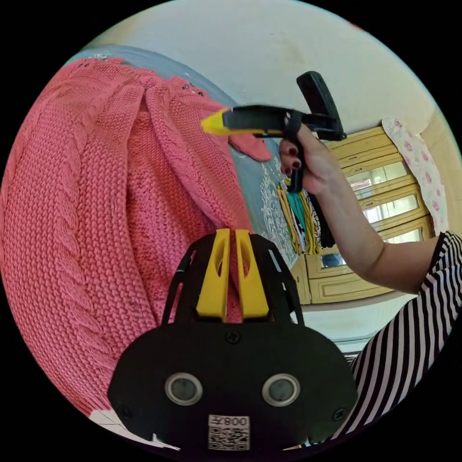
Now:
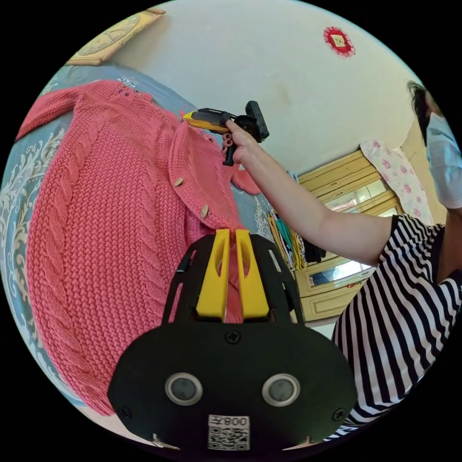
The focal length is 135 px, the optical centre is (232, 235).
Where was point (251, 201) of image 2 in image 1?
[257, 169]
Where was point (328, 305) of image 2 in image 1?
[336, 290]
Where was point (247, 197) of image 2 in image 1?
[251, 163]
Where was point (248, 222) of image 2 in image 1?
[252, 195]
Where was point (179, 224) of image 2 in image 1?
[116, 204]
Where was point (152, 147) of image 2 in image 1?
[102, 103]
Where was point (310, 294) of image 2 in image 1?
[319, 276]
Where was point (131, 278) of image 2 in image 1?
[53, 297]
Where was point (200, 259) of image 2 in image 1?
on the gripper
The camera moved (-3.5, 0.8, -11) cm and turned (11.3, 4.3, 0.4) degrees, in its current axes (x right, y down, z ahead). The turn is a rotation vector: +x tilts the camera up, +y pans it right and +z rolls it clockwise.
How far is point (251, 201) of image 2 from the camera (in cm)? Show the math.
Match in image 1: (257, 169)
Lens distortion: too large to triangulate
Estimated depth ≈ 60.7 cm
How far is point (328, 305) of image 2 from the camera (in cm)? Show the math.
Match in image 1: (336, 290)
Lens distortion: too large to triangulate
Estimated depth ≈ 123.4 cm
